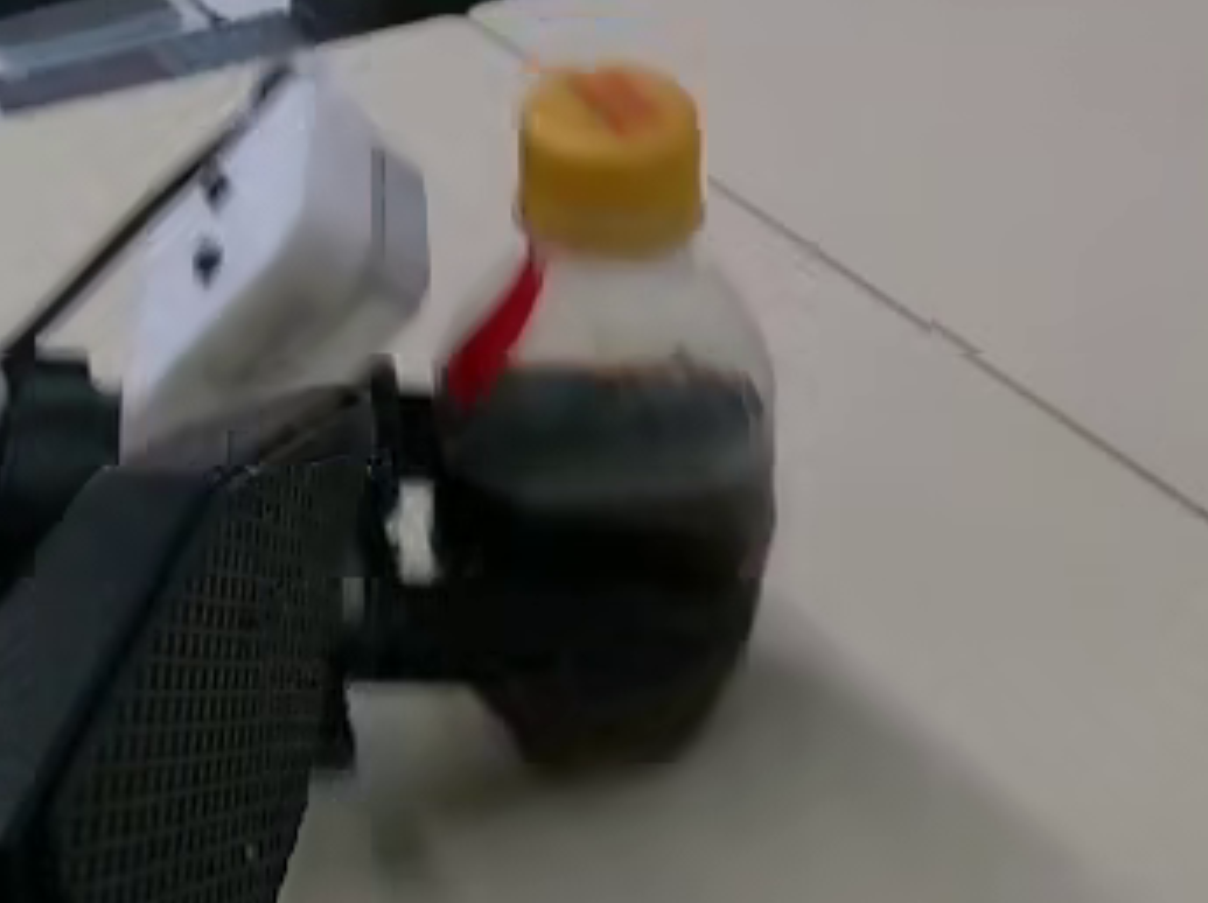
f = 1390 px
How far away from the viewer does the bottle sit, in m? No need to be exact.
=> 0.24 m
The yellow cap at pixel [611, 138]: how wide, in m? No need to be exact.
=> 0.03 m
